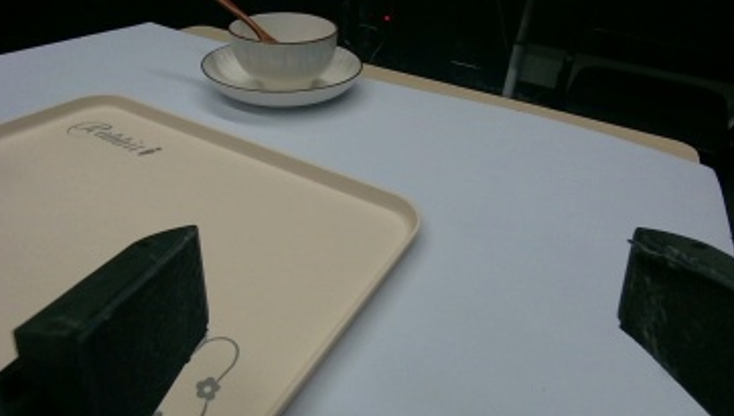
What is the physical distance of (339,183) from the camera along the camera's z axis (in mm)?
353

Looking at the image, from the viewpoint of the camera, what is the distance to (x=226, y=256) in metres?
0.289

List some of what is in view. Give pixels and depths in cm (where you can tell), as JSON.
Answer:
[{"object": "bowl", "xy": [282, 41]}, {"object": "tray", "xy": [78, 205], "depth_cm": 32.4}]

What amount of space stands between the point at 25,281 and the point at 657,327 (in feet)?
1.044

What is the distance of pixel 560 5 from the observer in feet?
4.930

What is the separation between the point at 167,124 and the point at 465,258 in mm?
311

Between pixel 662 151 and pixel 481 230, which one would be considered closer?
pixel 481 230

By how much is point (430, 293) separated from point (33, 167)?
0.334m

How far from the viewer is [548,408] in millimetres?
216

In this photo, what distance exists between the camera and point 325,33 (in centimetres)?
49.4

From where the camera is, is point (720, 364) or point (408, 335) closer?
point (720, 364)

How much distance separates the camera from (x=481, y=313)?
0.263 m

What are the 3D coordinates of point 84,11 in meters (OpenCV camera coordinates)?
(-0.629, -0.438, 0.990)

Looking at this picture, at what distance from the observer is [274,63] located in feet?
1.464

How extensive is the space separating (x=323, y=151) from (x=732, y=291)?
1.190 feet

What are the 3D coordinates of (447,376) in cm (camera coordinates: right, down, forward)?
(4.2, 8.8, 22.8)

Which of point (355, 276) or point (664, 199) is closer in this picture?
point (355, 276)

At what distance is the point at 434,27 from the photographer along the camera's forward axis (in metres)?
1.899
